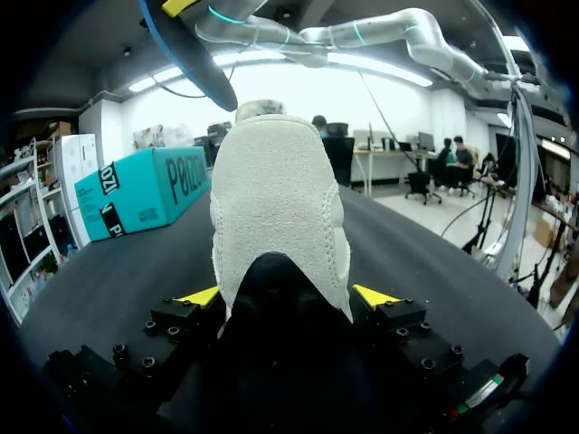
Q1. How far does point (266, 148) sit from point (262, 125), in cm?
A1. I get 1.3 centimeters.

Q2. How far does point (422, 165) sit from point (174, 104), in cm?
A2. I get 468.2 centimeters.

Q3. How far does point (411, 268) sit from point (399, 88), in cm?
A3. I get 460.7 centimeters.

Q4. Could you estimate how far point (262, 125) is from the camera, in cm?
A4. The camera is 8.2 centimeters from point (262, 125).

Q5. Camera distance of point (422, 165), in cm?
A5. Maybe 292.7 centimeters.

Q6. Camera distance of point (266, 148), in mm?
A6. That's 80 millimeters.

